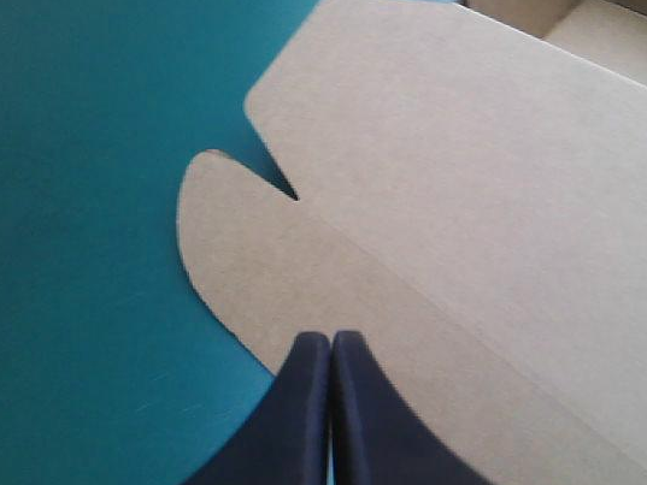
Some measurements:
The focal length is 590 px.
- the point at (288, 459) depth value: 7.6 centimeters.
- sensor-to-point at (303, 442) distance: 8.1 centimeters.
- farther item, the point at (283, 420) vs the point at (170, 481): The point at (170, 481).
- the point at (445, 479) depth from viewpoint: 7.2 centimeters.
- range to the point at (252, 423): 8.6 centimeters.
- camera range to the point at (387, 456): 7.7 centimeters.
- Euclidean distance the point at (170, 481) to the point at (252, 423): 27.6 centimeters.
